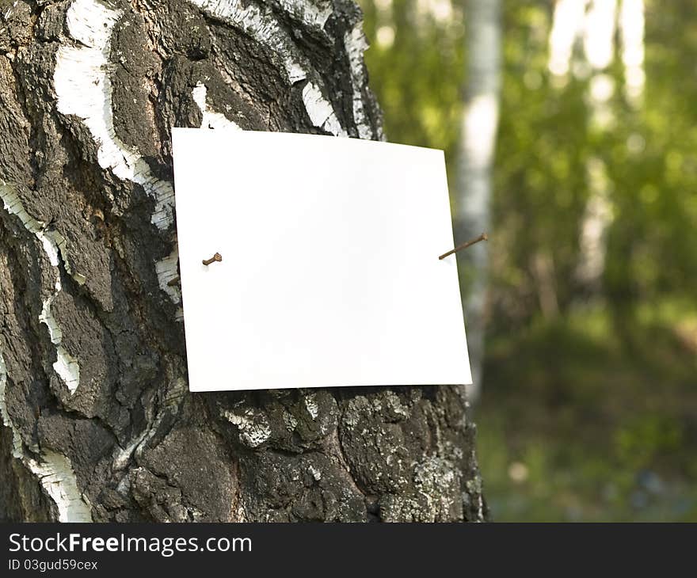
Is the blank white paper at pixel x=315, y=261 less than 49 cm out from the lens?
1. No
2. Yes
1
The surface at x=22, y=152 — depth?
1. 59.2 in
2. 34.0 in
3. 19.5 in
2
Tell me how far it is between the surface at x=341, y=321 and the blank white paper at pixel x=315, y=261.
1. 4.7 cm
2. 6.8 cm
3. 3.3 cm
1
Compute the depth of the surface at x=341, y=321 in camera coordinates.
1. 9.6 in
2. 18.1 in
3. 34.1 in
3
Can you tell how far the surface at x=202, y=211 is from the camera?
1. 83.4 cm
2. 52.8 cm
1
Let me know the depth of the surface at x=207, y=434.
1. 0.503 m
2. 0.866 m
2
